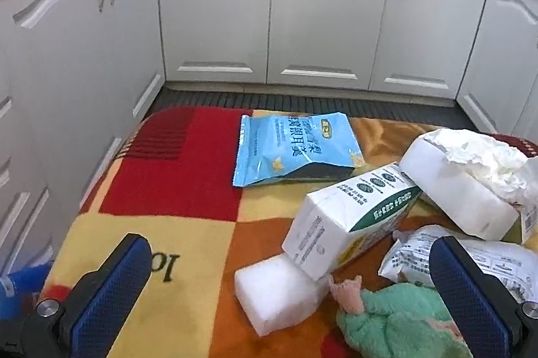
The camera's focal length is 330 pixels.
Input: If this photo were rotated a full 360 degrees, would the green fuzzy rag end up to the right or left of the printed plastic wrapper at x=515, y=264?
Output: left
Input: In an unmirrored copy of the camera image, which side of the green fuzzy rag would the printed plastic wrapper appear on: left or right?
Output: right
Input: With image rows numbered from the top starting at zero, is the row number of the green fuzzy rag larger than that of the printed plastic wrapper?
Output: yes
